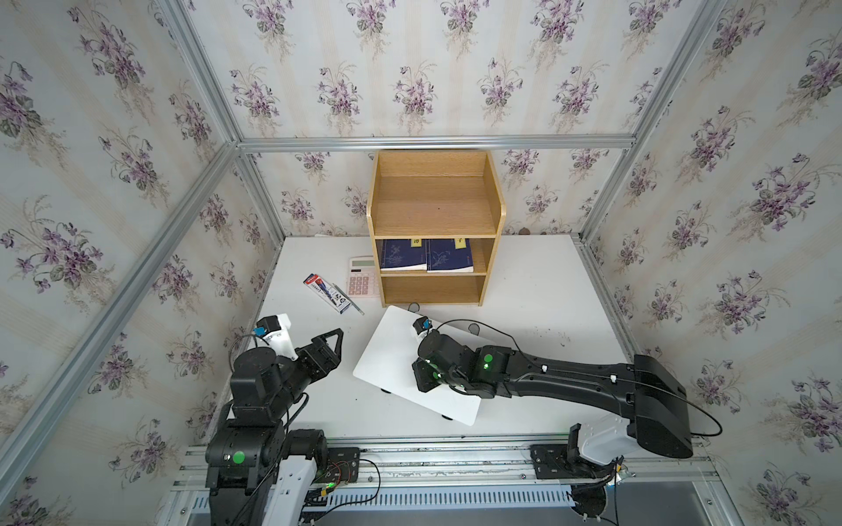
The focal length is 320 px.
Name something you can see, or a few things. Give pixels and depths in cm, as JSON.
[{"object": "wooden shelf unit", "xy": [436, 218], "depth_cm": 82.5}, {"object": "pink calculator", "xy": [363, 281], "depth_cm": 107.6}]
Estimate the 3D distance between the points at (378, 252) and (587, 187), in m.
0.783
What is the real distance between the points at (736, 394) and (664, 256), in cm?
37.1
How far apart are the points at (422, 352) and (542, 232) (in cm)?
87.3
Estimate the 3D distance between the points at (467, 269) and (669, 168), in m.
0.618
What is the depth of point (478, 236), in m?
0.797
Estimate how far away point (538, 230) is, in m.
1.264
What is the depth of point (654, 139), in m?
0.930
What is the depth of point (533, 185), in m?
1.123
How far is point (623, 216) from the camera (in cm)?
105.5
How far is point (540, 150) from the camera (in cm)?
102.4
